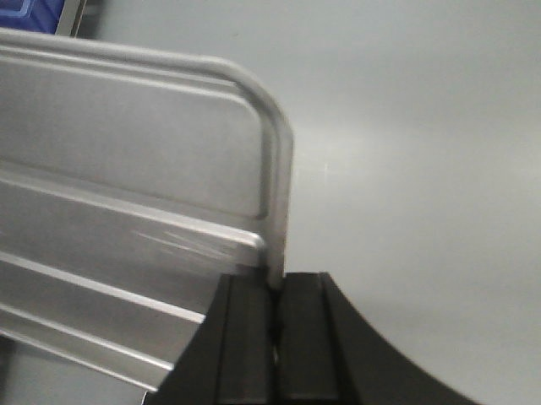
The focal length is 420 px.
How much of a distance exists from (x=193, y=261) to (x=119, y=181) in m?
0.04

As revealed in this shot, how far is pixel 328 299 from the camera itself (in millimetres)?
97

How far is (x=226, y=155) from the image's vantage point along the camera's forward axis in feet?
0.37

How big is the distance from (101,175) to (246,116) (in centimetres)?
5.8

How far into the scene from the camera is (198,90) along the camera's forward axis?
105 mm

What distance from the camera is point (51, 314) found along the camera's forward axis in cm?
17.9

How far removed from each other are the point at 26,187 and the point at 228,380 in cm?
11.1

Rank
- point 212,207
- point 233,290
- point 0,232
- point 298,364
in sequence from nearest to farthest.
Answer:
point 298,364 → point 233,290 → point 212,207 → point 0,232

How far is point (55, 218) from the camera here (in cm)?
14.9

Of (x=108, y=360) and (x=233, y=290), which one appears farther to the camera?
(x=108, y=360)

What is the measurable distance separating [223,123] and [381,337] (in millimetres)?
63

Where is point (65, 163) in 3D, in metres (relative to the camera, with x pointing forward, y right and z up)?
(0.137, -0.066, 0.008)

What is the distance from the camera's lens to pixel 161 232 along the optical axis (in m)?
0.14

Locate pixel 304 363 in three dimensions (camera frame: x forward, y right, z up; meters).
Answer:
(0.082, 0.007, -0.034)

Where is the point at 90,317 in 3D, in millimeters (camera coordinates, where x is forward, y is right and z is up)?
(172, -74, -53)

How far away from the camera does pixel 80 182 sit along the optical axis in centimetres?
13.9

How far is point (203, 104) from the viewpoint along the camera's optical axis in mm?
107

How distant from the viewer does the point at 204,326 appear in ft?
0.29

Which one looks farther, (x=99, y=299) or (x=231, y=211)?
(x=99, y=299)

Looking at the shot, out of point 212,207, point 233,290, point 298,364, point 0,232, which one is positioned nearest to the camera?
point 298,364

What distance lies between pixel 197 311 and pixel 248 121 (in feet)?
0.25

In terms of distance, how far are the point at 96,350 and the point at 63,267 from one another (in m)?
0.04
